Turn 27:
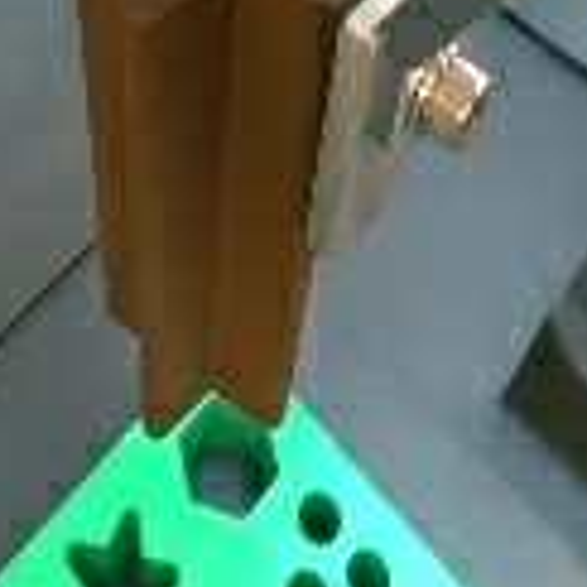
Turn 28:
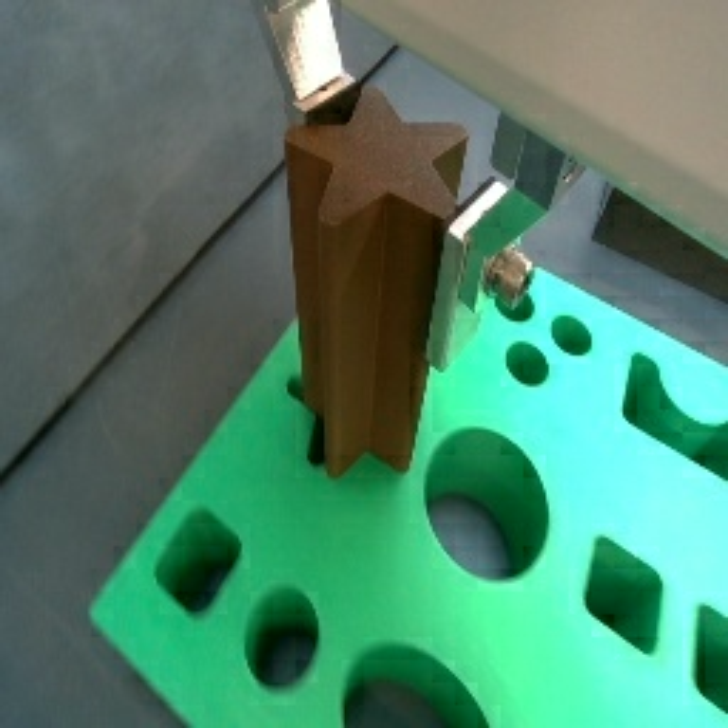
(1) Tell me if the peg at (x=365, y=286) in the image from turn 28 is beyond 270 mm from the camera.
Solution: no
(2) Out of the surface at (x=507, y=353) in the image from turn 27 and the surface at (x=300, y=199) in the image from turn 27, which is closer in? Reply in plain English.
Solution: The surface at (x=300, y=199) in the image from turn 27, by the look of it.
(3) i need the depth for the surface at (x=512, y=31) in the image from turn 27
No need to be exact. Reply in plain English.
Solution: Somewhere near 643 mm.
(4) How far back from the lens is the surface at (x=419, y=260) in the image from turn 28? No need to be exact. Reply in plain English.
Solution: About 117 mm.
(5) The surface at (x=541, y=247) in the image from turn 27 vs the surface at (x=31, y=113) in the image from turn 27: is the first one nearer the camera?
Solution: no
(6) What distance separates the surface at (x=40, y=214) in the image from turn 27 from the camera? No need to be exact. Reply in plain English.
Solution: Maybe 471 mm.
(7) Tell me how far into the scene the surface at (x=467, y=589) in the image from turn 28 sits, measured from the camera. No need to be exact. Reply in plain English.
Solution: Its depth is about 169 mm.
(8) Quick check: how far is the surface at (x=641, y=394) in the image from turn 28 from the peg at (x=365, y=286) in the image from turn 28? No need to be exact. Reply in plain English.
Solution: approx 189 mm
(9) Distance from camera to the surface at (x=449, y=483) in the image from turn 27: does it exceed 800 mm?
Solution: no
